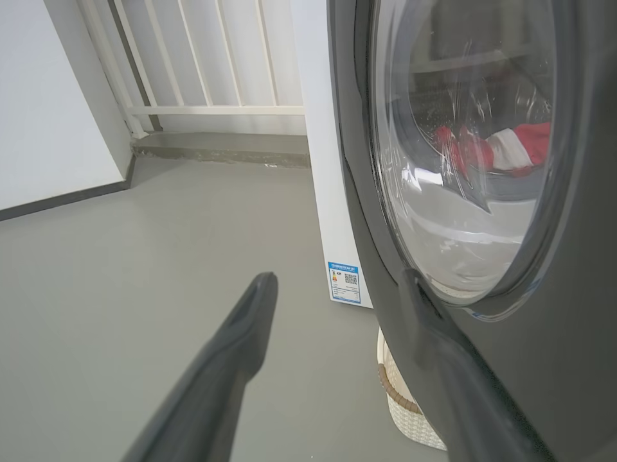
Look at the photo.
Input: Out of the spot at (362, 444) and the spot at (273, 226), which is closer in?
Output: The spot at (362, 444).
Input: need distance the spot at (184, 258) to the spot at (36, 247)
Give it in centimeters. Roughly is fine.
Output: 60cm.
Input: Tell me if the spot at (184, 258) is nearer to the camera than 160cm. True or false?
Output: True.
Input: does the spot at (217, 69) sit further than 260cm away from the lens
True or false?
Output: False.
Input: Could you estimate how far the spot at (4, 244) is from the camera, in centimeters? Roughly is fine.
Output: 120cm.
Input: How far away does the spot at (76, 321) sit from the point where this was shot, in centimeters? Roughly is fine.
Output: 80cm.
